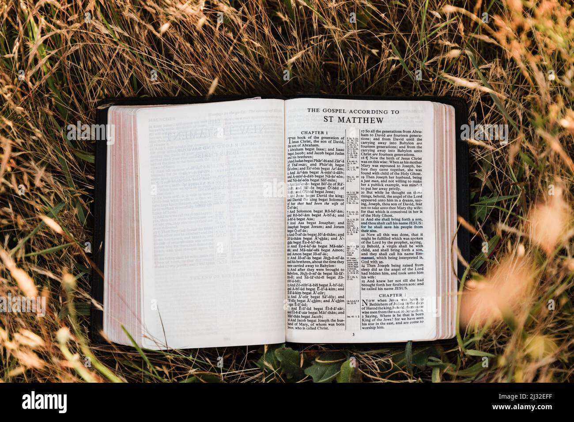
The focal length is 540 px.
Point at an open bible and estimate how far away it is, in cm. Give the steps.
Location: (278, 219)
Endpoints: (95, 231), (465, 211)
Size in pixels = √((465 − 95)² + (231 − 211)²) = 371 px
Actual size ≈ 31.2 cm
Depth = focal length × actual size ÷ size in pixels = 540 × 31.2 ÷ 371 = 45.4 cm
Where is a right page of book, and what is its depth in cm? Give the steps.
Location: (361, 220)
Endpoints: (357, 99), (363, 341)
Size in pixels = √((363 − 357)² + (341 − 99)²) = 242 px
Actual size ≈ 20.3 cm
Depth = focal length × actual size ÷ size in pixels = 540 × 20.3 ÷ 242 = 45.3 cm
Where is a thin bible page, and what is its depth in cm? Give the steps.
Location: (213, 223)
Endpoints: (211, 345), (213, 103)
Size in pixels = √((213 − 211)² + (345 − 103)²) = 242 px
Actual size ≈ 20.3 cm
Depth = focal length × actual size ÷ size in pixels = 540 × 20.3 ÷ 242 = 45.3 cm
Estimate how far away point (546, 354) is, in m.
0.441
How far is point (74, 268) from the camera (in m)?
0.472
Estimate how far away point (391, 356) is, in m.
0.460
